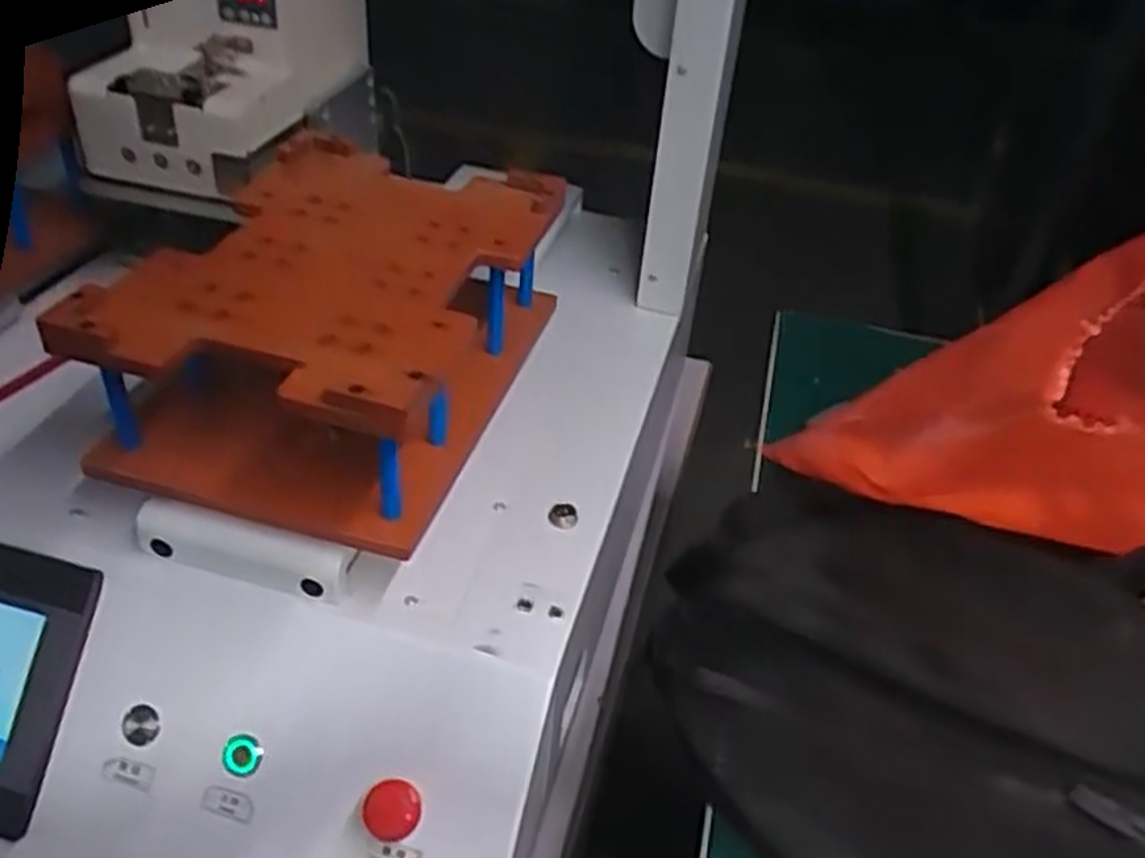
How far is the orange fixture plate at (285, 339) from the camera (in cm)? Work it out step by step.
Edges: (39, 315), (486, 427)
Physical size ≈ 27.4 cm
Size in the image = sqrt((486 - 39)^2 + (427 - 315)^2) = 461 px
Focal length ≈ 960 px
Depth = focal length * physical size / size in the image = 960 * 27.4 / 461 = 57.1 cm
